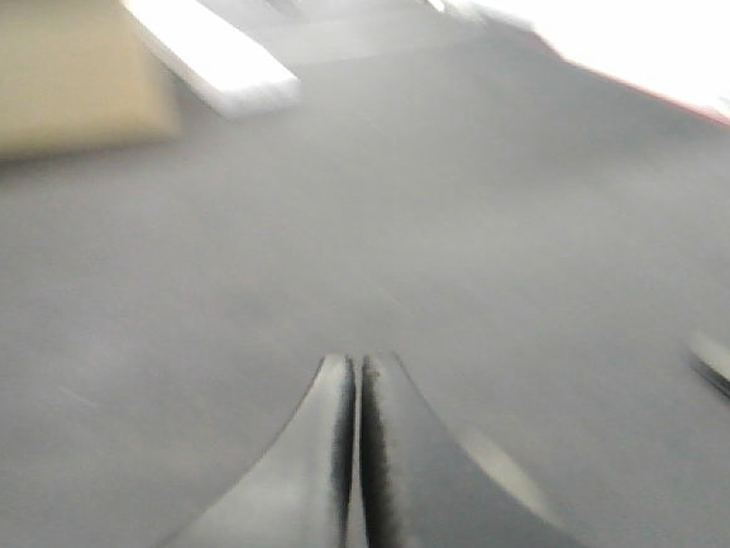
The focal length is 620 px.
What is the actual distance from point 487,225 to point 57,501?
1.572ft

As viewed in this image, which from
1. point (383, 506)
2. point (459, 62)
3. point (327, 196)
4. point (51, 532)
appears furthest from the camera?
point (459, 62)

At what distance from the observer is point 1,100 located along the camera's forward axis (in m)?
0.852

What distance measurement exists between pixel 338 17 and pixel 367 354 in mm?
1203

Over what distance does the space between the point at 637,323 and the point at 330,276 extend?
28.1cm

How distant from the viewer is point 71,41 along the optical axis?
0.837 metres

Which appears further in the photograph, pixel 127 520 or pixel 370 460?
pixel 127 520

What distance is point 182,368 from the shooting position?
517 mm

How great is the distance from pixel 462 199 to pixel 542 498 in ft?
1.333

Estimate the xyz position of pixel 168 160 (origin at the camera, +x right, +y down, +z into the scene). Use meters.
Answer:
(-0.274, -0.159, 0.860)

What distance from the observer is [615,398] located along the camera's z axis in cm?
47.8

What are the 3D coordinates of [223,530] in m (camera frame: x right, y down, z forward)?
(-0.015, 0.028, 0.069)

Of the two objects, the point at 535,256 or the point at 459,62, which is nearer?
the point at 535,256

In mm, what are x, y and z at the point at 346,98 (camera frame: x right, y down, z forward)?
(-33, -299, 1045)

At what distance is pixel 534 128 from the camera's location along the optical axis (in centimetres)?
91.6

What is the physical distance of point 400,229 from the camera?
27.21 inches

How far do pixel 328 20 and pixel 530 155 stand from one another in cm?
83.8

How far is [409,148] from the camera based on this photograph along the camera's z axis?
2.866 feet

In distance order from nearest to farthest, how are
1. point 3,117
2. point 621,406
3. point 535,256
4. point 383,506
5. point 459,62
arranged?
1. point 383,506
2. point 621,406
3. point 535,256
4. point 3,117
5. point 459,62

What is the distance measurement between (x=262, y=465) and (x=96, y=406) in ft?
1.484

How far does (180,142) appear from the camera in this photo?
90.9 cm

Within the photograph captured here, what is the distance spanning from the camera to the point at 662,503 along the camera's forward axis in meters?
0.405

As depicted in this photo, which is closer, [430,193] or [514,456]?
[514,456]
